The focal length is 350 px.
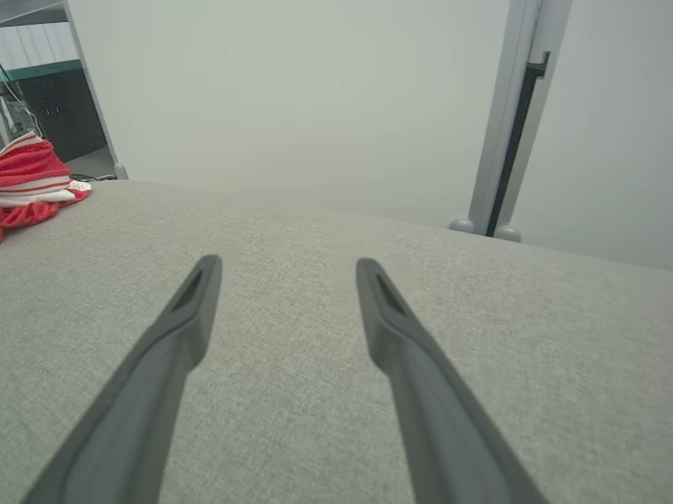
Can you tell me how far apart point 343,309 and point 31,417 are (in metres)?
0.191

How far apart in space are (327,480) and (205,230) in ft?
0.857

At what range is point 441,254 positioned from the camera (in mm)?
305

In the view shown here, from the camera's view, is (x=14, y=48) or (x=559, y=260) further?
(x=14, y=48)

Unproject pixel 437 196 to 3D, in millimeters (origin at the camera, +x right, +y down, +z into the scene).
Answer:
(170, -96, 612)

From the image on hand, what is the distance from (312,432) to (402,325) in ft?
0.360

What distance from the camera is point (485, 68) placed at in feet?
1.618

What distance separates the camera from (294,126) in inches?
25.73

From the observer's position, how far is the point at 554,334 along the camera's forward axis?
8.72 inches

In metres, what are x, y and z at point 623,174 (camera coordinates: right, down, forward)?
(0.383, -0.104, 0.494)

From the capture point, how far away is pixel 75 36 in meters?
0.761

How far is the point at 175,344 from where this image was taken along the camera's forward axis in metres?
0.071

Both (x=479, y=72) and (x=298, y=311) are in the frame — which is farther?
(x=479, y=72)

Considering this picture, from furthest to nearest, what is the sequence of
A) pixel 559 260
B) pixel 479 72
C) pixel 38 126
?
pixel 38 126 → pixel 479 72 → pixel 559 260

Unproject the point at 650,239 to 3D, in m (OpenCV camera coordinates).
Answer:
(0.438, -0.017, 0.518)

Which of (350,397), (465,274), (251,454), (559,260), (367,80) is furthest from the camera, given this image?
(367,80)

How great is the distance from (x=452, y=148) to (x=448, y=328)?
417 millimetres

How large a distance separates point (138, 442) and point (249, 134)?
2.380ft

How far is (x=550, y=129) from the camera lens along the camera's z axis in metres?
0.501

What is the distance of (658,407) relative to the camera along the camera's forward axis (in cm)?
18.0

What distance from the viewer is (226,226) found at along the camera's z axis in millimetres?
349

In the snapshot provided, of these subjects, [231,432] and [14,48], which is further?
[14,48]

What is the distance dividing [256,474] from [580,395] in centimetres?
16.4
